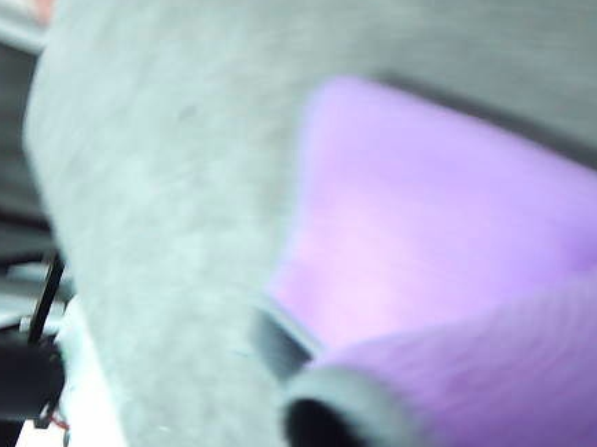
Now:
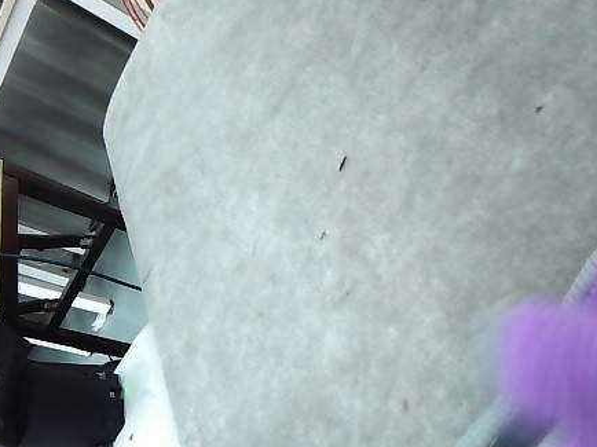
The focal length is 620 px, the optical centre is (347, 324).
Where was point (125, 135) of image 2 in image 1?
[42, 137]
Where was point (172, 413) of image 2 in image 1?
[97, 357]
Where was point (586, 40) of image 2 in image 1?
out of view
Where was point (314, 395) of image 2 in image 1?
[186, 302]
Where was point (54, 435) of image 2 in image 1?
[6, 395]
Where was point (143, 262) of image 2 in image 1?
[66, 240]
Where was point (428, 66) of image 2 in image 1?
[232, 16]
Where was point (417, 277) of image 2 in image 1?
[239, 185]
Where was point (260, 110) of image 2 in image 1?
[131, 85]
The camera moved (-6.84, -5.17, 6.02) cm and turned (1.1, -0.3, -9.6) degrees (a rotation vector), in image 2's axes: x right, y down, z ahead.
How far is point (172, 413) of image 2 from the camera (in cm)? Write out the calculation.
In image 1: (97, 357)
Lens distortion: small
With the camera's turn undone = (97, 357) rotated by (-1.1, 0.3, 9.6) degrees = (98, 327)
Disparity in y = 327 - 413 = -86 px
Pixels from centre = 327 - 324 = 3 px
Depth = (focal length * move down - pixels from centre * move ahead) / disparity = (620 * (-5.17) - 3 * 6.02) / (-86) = (-3205.4 - 18.06) / (-86) = -3223.46 / (-86) = 37.5 cm
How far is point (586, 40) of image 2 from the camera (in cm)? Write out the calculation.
In image 1: out of view, so can't triangulate
Depth ≈ 21.9 cm
